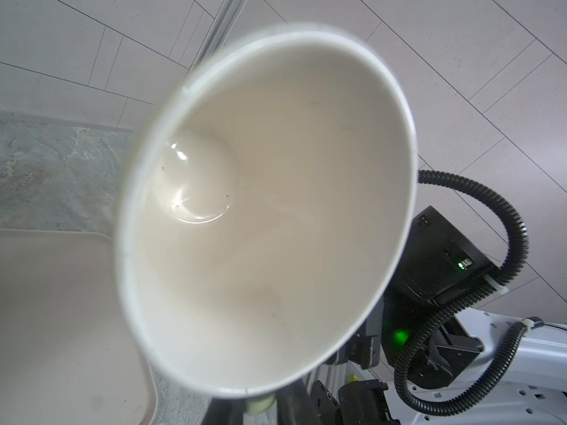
[INFO] lens-to-spot at pixel (66,265) distance: 29 cm
[INFO] the spot at pixel (167,74) depth estimate: 62 cm
[INFO] depth at the spot at pixel (14,97): 40 cm
[INFO] range delta the spot at pixel (370,402) minus the spot at pixel (21,308): 12 cm
[INFO] distance camera to the spot at pixel (100,198): 41 cm
[INFO] depth to the spot at pixel (6,200): 29 cm
[INFO] Distance (the spot at pixel (370,402), the spot at pixel (14,97)): 78 cm
[INFO] line length the spot at pixel (100,198) to the spot at pixel (6,200): 12 cm
